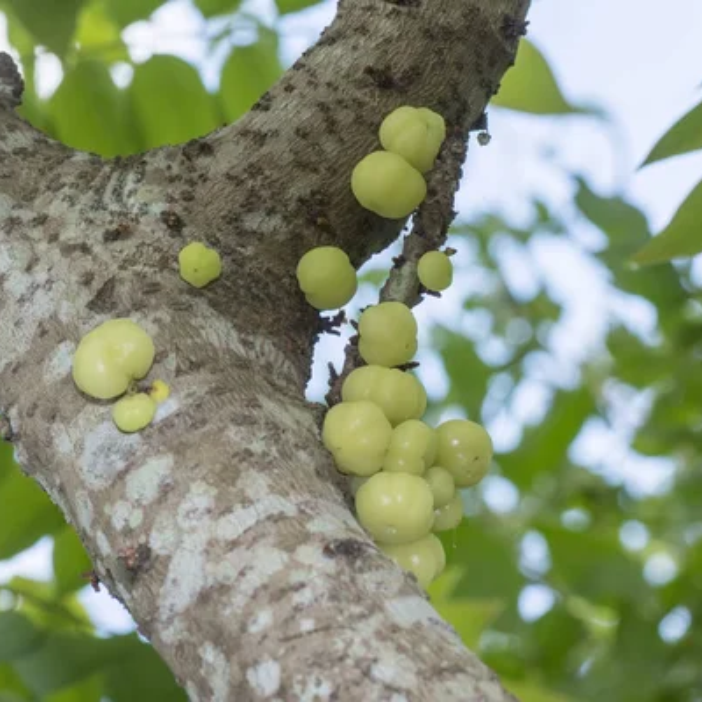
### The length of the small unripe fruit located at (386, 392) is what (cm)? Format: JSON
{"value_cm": 1.8}

